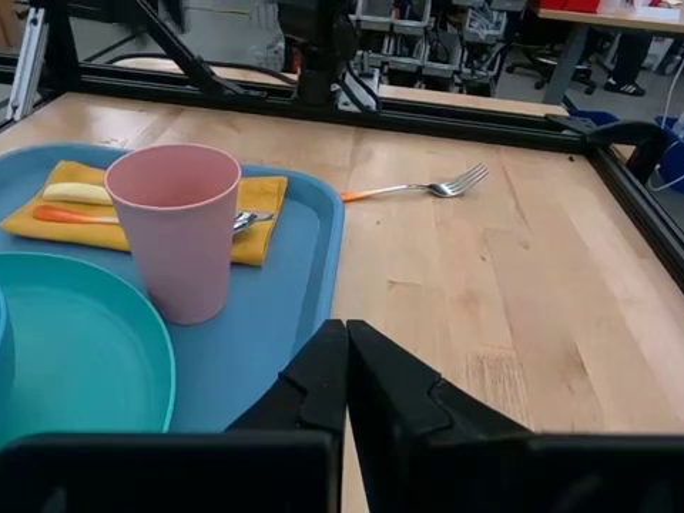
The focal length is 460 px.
(1) What distance along the pointing axis separates the jaws from the yellow napkin at (254, 247)?
Solution: 27.3 cm
(2) How far forward until the jaws are level with the orange-handled utensil at (73, 215)?
Solution: 30.2 cm
(3) Relative to the hand, does the yellow napkin at (254, 247) fall on the left or right?
Solution: left
(4) sideways move needed to align with the orange-handled utensil at (73, 215)?
Solution: left by 21.0 cm
